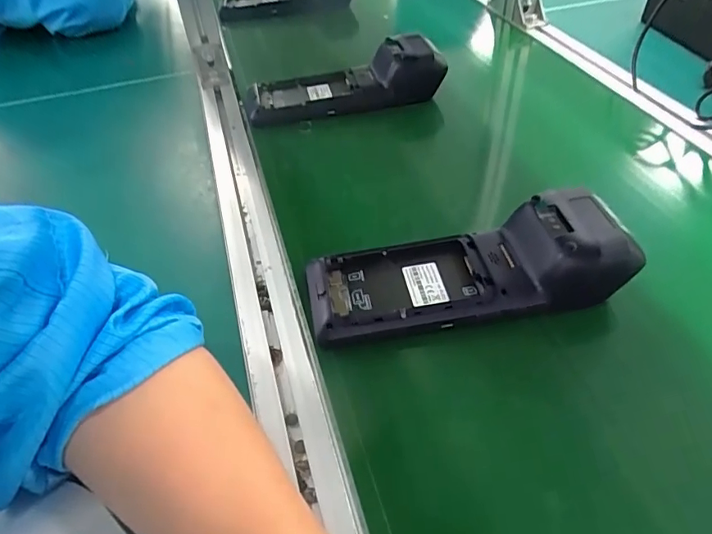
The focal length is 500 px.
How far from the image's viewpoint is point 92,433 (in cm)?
23.9

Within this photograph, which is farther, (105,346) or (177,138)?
(177,138)

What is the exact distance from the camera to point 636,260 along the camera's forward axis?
1.079ft

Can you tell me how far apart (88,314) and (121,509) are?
9.6cm

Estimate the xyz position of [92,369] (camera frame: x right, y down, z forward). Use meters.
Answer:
(-0.128, 0.050, 0.244)

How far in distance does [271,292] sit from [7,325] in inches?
7.52

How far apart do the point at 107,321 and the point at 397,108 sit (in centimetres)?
40.3

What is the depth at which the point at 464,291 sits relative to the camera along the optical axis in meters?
0.356

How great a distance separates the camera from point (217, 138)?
0.541 m

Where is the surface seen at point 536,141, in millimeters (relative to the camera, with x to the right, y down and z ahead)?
(282, -197, 790)

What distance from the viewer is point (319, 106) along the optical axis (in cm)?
56.6

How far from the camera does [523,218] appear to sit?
14.14 inches

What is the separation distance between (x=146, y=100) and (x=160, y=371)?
0.481m

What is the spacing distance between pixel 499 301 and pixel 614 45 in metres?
0.488

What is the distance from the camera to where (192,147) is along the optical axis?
0.524 meters

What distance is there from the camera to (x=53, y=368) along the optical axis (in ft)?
0.753

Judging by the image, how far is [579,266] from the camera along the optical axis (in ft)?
1.081

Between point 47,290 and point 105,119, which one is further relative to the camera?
point 105,119

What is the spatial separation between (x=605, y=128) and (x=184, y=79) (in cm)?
60.0

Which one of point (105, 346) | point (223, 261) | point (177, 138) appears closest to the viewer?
point (105, 346)

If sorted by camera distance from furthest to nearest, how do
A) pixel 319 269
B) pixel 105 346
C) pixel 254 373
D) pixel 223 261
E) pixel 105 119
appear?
1. pixel 105 119
2. pixel 223 261
3. pixel 319 269
4. pixel 254 373
5. pixel 105 346

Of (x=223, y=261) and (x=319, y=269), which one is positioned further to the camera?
(x=223, y=261)

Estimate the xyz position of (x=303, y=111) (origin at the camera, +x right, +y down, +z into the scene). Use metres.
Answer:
(-0.056, -0.166, 0.540)
